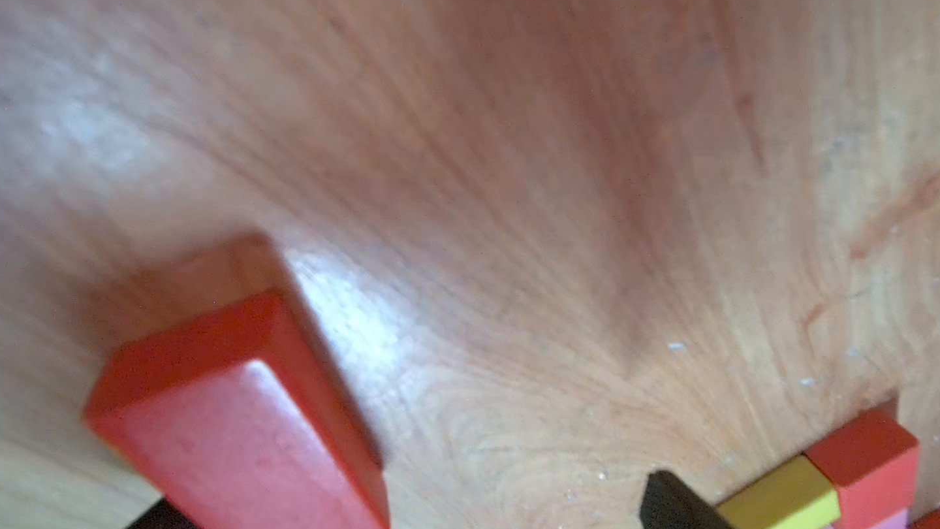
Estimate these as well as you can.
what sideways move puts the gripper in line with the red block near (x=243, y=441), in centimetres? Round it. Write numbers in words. Three centimetres to the left
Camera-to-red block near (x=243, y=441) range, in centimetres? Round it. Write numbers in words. Seven centimetres
